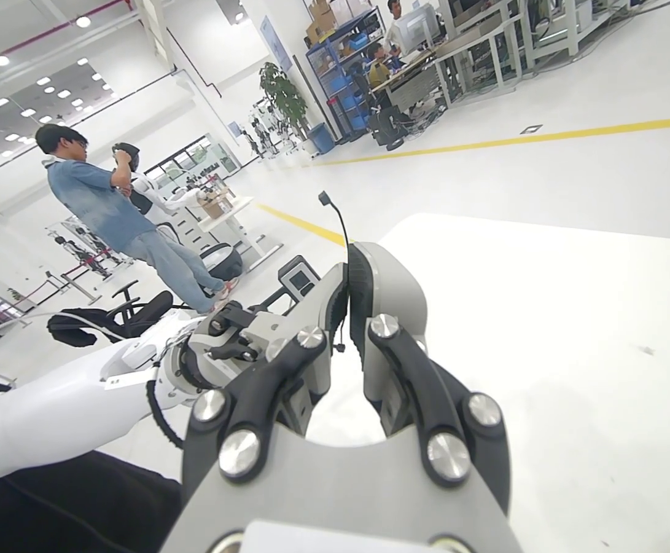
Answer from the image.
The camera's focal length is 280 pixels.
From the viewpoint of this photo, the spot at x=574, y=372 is 29.7 cm away.
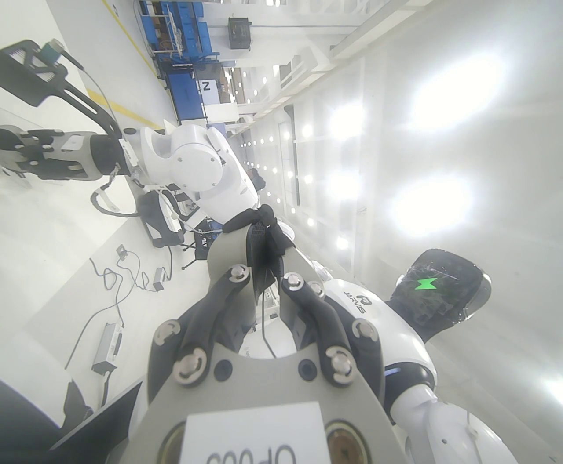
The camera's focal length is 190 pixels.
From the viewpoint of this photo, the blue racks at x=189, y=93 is 557.9 cm away.
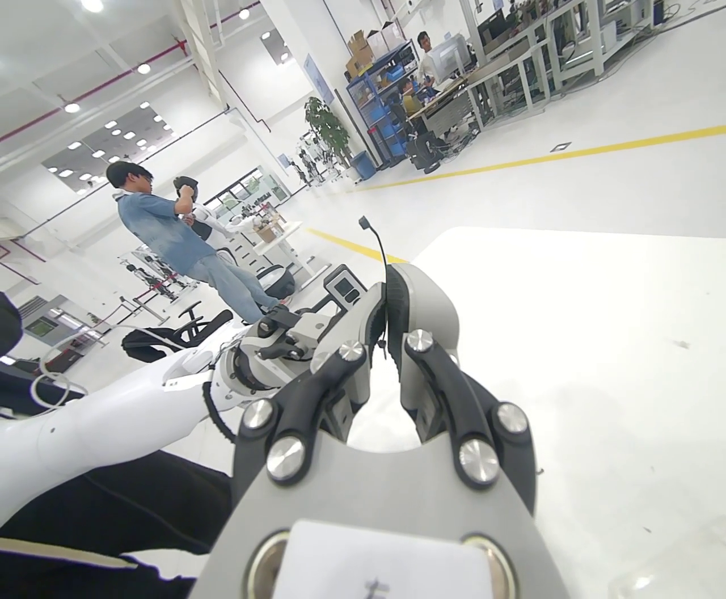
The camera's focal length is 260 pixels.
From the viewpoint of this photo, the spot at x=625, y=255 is 38.1 cm away.
